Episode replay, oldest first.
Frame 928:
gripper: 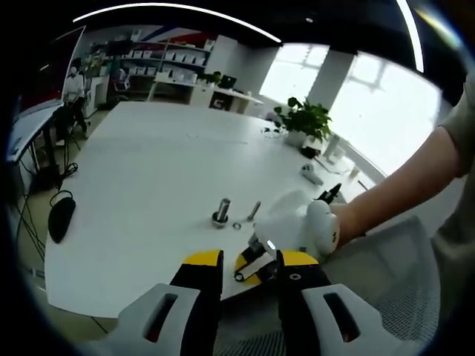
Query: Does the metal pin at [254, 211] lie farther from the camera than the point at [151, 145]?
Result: no
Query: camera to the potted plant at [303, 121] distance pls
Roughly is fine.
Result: 95 cm
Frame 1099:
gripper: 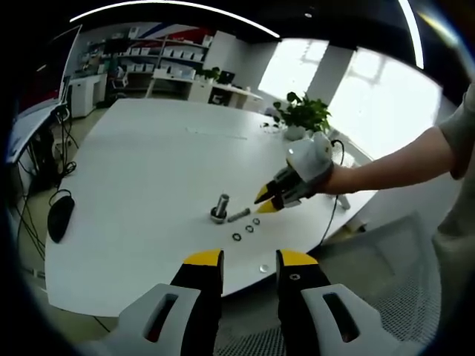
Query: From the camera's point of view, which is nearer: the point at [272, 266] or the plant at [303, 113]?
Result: the point at [272, 266]
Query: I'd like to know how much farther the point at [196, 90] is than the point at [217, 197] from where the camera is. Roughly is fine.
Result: 212 cm
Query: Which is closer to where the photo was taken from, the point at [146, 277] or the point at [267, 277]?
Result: the point at [146, 277]
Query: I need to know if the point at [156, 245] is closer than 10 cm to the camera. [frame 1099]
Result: no
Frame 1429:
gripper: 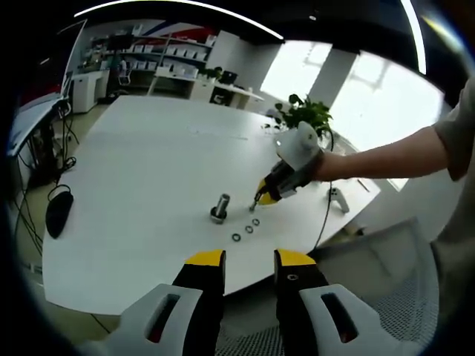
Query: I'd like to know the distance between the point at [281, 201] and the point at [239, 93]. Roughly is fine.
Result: 336 cm
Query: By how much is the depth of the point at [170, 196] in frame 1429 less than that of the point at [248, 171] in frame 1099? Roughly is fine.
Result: 20 cm
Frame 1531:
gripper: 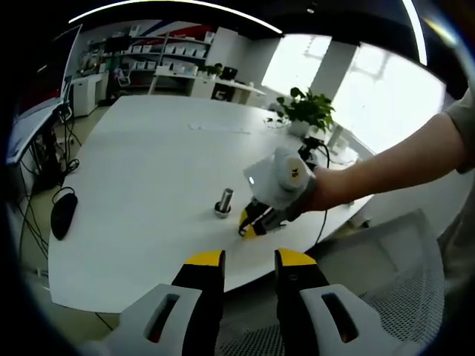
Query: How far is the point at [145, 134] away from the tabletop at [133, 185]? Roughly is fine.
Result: 27 cm
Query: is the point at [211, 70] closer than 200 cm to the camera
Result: no
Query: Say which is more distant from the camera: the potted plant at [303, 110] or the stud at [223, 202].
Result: the potted plant
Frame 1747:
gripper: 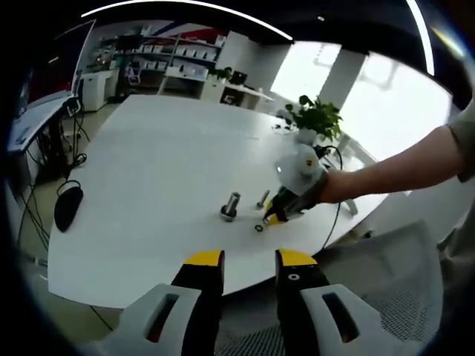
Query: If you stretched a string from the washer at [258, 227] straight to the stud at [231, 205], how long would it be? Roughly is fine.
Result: 9 cm
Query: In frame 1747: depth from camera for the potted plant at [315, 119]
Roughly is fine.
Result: 92 cm
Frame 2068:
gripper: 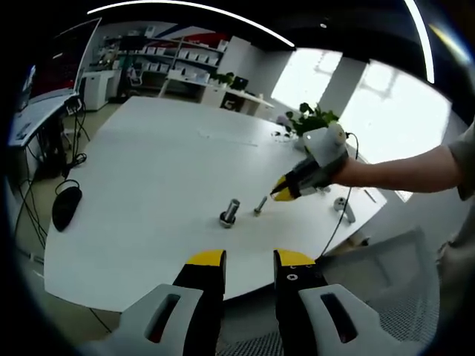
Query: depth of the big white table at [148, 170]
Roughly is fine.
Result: 36 cm
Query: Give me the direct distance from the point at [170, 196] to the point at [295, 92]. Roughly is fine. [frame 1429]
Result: 397 cm
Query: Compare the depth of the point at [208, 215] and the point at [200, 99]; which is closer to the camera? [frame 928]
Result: the point at [208, 215]
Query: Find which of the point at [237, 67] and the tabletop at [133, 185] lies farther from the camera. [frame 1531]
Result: the point at [237, 67]
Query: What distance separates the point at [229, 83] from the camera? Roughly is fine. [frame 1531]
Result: 279 cm
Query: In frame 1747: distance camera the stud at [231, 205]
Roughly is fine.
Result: 31 cm
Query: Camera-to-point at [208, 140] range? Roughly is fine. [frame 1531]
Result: 57 cm
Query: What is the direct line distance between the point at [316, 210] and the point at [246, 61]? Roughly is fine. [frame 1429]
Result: 600 cm
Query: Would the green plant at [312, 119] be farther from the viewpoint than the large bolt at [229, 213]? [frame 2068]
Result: yes
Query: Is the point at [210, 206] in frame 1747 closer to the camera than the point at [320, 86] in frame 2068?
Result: yes
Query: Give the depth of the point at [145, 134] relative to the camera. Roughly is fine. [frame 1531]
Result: 47 cm
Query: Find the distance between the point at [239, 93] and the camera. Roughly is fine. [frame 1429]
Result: 315 cm
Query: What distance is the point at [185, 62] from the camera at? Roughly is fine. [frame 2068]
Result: 372 cm
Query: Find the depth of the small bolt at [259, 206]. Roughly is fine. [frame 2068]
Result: 39 cm
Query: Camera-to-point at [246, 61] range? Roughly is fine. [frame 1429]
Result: 453 cm
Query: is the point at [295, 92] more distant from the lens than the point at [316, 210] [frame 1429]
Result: yes
